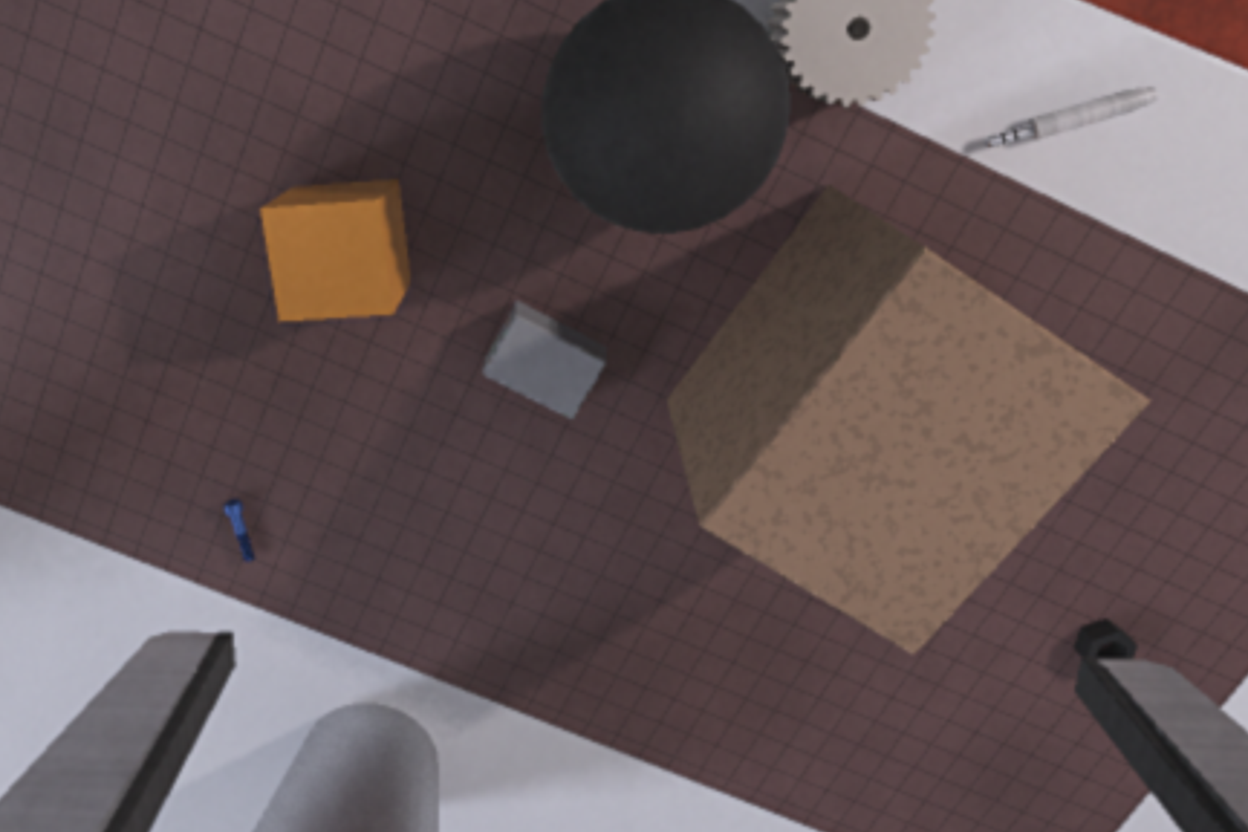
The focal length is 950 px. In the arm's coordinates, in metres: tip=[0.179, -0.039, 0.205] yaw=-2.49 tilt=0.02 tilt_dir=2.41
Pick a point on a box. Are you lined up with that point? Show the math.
Box: pixel (885, 423)
Where the gripper would land: (591, 224)
Offset right in the picture ≈ 0.070 m
Offset up in the picture ≈ -0.030 m
Picture right, in the arm's axes = (cos(yaw), sin(yaw)) = (cos(-2.49), sin(-2.49)) = (-0.795, -0.606)
Picture up, in the arm's axes = (-sin(yaw), cos(yaw)) = (0.606, -0.795)
Move = offset right × picture right + offset up × picture up = 0.070 × (-0.795, -0.606) + (-0.030) × (0.606, -0.795) = (-0.074, -0.019) m
Goal = tip + move = (0.179, -0.039) + (-0.074, -0.019) = (0.105, -0.058) m
Length of the move = √((-0.074)² + (-0.019)²) = 0.076 m
Lined up (within 0.02 m)? 0.076 ≥ 0.02, so no
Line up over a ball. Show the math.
Ball: pixel (665, 108)
Where the gripper would land: (591, 224)
Offset right in the picture ≈ 0.014 m
Offset up in the picture ≈ 0.043 m
Picture right, in the arm's axes = (cos(yaw), sin(yaw)) = (cos(-2.49), sin(-2.49)) = (-0.795, -0.606)
Picture up, in the arm's axes = (-sin(yaw), cos(yaw)) = (0.606, -0.795)
Move = offset right × picture right + offset up × picture up = 0.014 × (-0.795, -0.606) + 0.043 × (0.606, -0.795) = (0.015, -0.043) m
Goal = tip + move = (0.179, -0.039) + (0.015, -0.043) = (0.194, -0.082) m
Length of the move = √(0.015² + (-0.043)²) = 0.046 m
Already lined up (within 0.02 m)? 0.046 ≥ 0.02, so no
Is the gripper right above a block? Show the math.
Block: pixel (544, 359)
Where the gripper would land: (591, 224)
Offset right in the picture ≈ -0.014 m
Offset up in the picture ≈ -0.041 m
Picture right, in the arm's axes = (cos(yaw), sin(yaw)) = (cos(-2.49), sin(-2.49)) = (-0.795, -0.606)
Picture up, in the arm's axes = (-sin(yaw), cos(yaw)) = (0.606, -0.795)
Move = offset right × picture right + offset up × picture up = -0.014 × (-0.795, -0.606) + (-0.041) × (0.606, -0.795) = (-0.014, 0.041) m
Goal = tip + move = (0.179, -0.039) + (-0.014, 0.041) = (0.165, 0.002) m
Length of the move = √((-0.014)² + 0.041²) = 0.043 m
Lined up (within 0.02 m)? 0.043 ≥ 0.02, so no
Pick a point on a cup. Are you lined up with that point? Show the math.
Cup: pixel (345, 827)
Where the gripper would land: (591, 224)
Offset right in the picture ≈ -0.073 m
Offset up in the picture ≈ -0.180 m
Picture right, in the arm's axes = (cos(yaw), sin(yaw)) = (cos(-2.49), sin(-2.49)) = (-0.795, -0.606)
Picture up, in the arm's axes = (-sin(yaw), cos(yaw)) = (0.606, -0.795)
Move = offset right × picture right + offset up × picture up = -0.073 × (-0.795, -0.606) + (-0.180) × (0.606, -0.795) = (-0.051, 0.187) m
Goal = tip + move = (0.179, -0.039) + (-0.051, 0.187) = (0.128, 0.148) m
Length of the move = √((-0.051)² + 0.187²) = 0.194 m
Lined up (within 0.02 m)? 0.194 ≥ 0.02, so no
